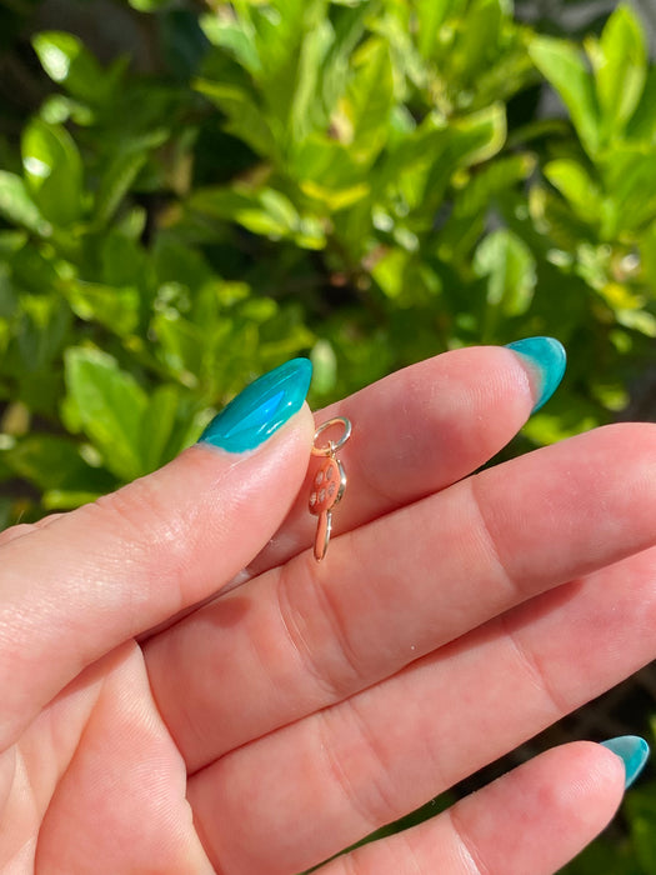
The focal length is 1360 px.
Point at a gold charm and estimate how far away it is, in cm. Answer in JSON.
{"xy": [328, 484], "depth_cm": 17.7}
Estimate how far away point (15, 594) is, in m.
0.162
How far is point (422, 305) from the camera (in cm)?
21.9
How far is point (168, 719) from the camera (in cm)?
18.8
